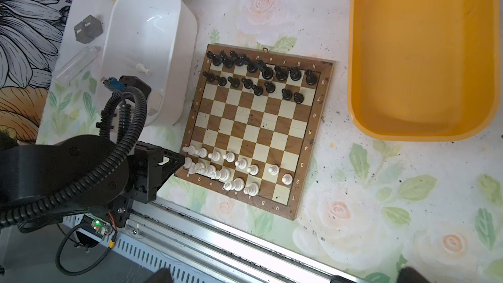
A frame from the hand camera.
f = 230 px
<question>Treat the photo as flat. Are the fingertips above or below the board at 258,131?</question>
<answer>In the photo, the fingertips are below the board at 258,131.</answer>
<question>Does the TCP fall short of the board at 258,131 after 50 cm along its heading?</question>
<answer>no</answer>
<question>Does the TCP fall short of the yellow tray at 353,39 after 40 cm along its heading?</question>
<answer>no</answer>
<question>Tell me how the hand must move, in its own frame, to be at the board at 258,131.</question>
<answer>Move the gripper 0.041 m left, 0.061 m down and 0.296 m forward.</answer>
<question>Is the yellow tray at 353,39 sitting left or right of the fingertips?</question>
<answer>Right, no doubt.</answer>
